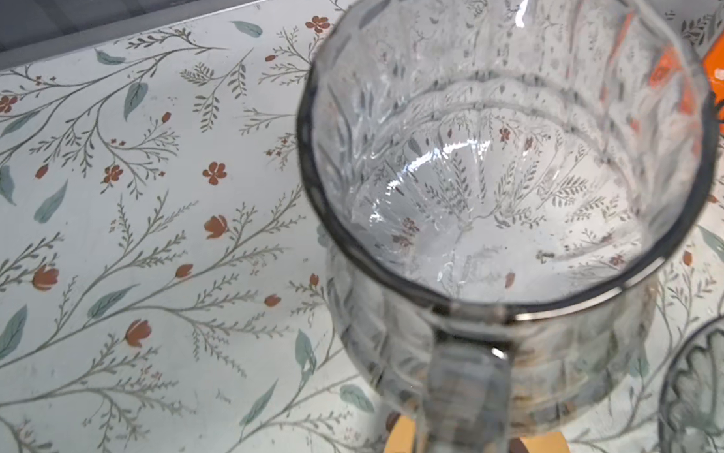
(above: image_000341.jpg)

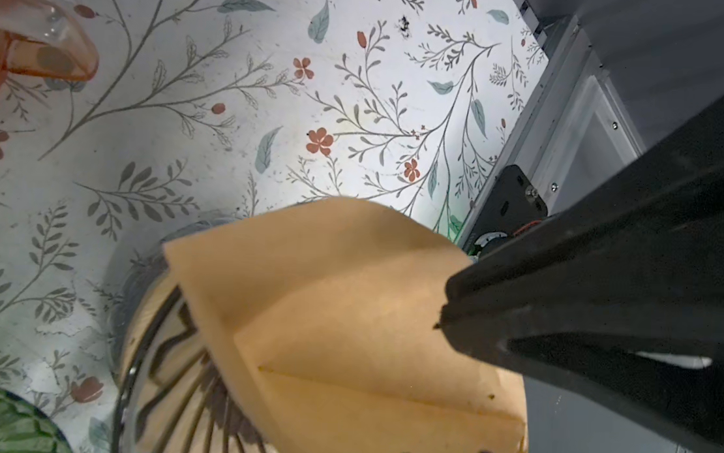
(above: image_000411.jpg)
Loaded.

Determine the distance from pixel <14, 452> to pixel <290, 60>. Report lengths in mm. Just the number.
229
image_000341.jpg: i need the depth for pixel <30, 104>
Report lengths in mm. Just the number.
383
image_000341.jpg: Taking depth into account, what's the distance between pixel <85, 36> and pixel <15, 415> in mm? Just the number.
285
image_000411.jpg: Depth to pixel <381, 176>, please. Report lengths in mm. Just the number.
334
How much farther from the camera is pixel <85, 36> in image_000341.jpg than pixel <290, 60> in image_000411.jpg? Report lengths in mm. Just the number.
119
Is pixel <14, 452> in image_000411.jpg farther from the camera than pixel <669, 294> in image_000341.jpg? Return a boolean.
False
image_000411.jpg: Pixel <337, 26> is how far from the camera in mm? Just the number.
322
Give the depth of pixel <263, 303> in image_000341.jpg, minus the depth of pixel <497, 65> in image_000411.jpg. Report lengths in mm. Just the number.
-109
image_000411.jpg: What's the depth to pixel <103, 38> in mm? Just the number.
255
